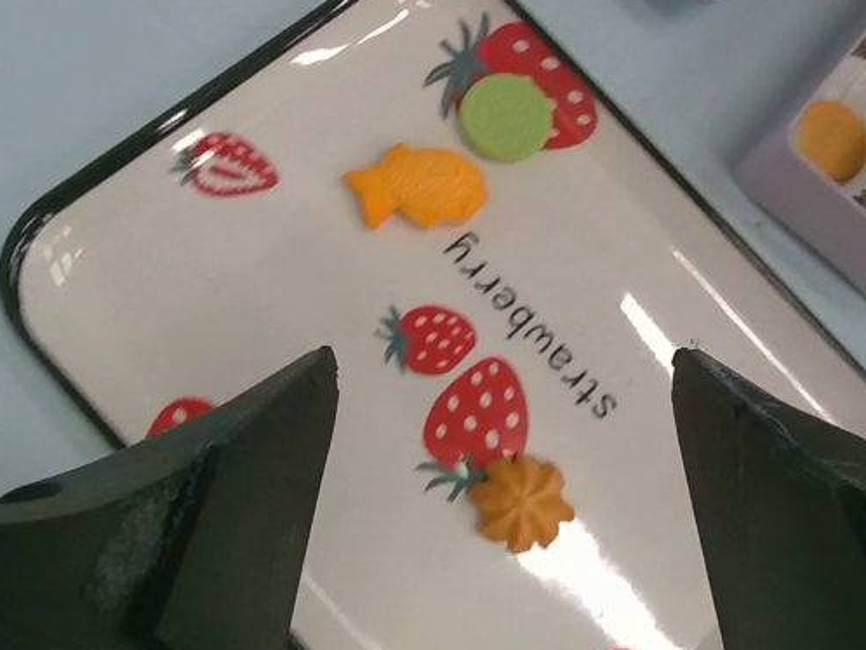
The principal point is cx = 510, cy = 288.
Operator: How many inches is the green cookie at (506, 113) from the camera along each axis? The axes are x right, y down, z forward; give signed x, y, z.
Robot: (-0.1, -3.3, 12.9)
